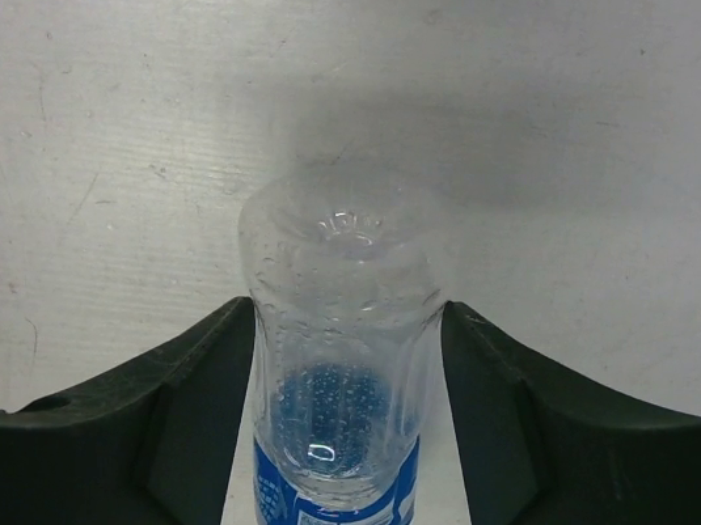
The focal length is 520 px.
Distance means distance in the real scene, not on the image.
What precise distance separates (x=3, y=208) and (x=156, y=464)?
0.503ft

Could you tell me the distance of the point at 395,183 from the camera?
0.595 ft

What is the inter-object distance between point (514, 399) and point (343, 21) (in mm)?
123

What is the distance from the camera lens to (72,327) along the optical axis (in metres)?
0.215

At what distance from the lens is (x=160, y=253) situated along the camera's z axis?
0.196 metres

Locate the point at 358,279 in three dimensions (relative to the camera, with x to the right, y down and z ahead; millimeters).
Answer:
(3, 6, 190)

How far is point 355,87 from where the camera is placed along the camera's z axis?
164mm

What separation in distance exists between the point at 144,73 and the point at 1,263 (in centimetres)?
9.9

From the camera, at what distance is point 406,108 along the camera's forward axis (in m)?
0.168

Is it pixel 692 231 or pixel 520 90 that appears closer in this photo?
pixel 520 90

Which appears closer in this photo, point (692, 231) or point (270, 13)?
point (270, 13)

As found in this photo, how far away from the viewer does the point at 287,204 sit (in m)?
0.184

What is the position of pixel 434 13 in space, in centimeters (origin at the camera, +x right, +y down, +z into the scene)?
(2.5, -7.5, 15.3)

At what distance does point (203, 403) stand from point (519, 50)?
0.449 ft

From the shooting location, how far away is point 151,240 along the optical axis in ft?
0.634

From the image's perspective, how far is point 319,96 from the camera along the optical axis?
16.6 centimetres

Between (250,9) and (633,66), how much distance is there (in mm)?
122

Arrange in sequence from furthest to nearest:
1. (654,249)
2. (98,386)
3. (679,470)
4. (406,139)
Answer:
(654,249)
(406,139)
(98,386)
(679,470)

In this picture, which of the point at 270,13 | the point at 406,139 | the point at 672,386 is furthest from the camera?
the point at 672,386

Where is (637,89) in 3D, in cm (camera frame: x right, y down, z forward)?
(9.4, -5.7, 16.4)

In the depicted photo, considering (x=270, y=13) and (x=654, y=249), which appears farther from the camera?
(x=654, y=249)

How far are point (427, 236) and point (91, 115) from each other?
12.3cm

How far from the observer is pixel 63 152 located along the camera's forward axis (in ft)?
0.577
